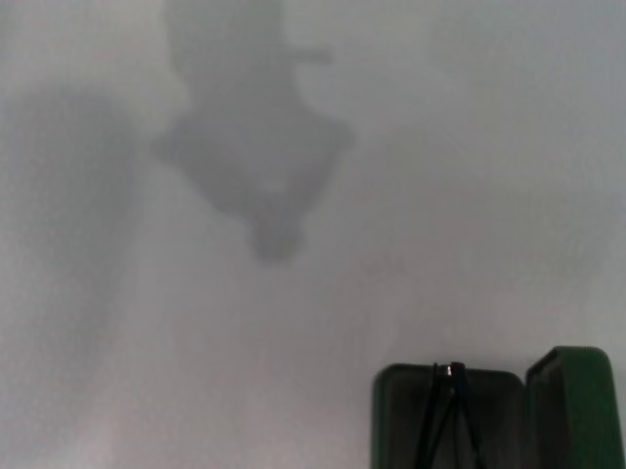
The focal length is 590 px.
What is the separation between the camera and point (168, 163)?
0.842 feet

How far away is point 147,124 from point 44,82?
0.05 metres

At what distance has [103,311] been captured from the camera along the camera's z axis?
9.10 inches

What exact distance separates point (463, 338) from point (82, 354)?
154mm

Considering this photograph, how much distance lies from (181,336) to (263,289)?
38 mm

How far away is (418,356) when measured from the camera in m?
0.25

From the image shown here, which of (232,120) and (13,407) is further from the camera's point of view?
(232,120)

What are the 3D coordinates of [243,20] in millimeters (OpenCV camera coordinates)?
(-37, -105, 288)

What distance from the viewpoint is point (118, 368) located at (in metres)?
0.23

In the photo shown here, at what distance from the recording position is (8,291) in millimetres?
227

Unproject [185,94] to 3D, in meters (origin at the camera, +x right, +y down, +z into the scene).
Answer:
(-0.061, -0.064, 0.269)

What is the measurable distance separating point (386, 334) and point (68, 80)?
0.18m

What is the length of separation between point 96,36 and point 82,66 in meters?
0.02

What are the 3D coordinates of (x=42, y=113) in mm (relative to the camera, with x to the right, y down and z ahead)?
(-118, -52, 254)

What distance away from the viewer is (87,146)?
0.25 meters

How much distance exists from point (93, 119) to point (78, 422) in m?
0.12

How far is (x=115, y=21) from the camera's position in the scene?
0.28m

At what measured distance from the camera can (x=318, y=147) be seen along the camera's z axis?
273 mm

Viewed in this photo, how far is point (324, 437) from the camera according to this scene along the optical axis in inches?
9.08
